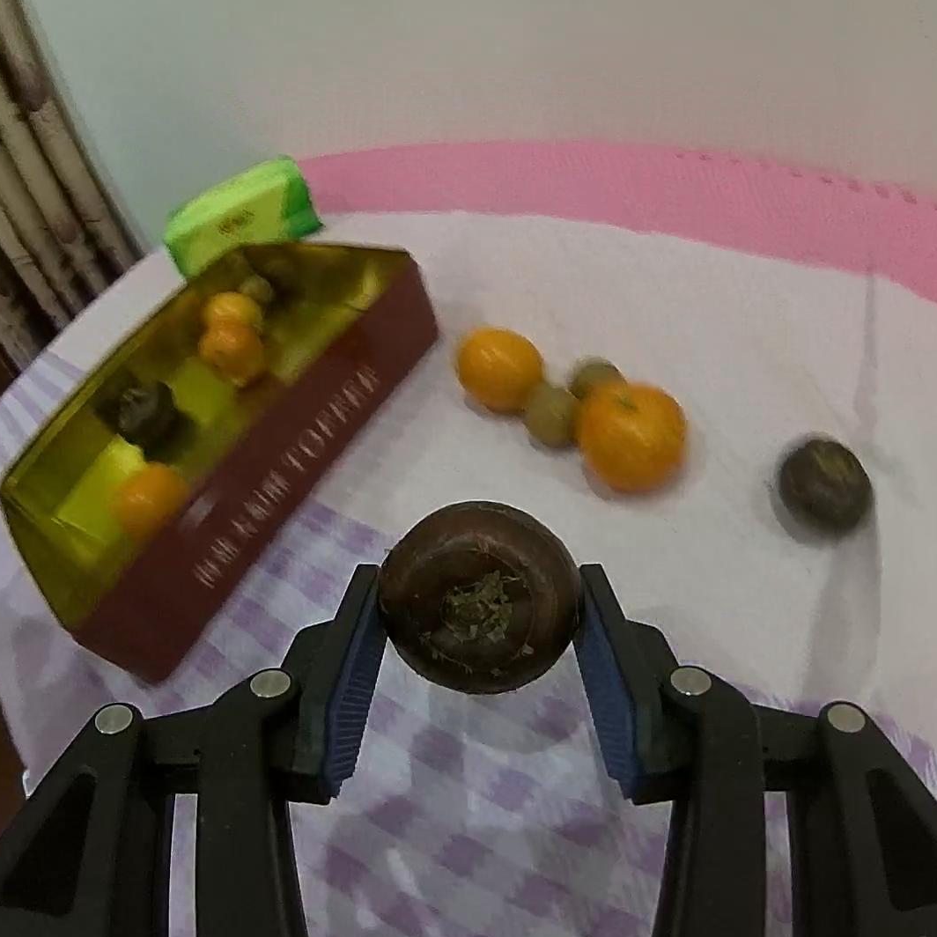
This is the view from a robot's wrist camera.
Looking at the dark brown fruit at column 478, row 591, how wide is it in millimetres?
39 millimetres
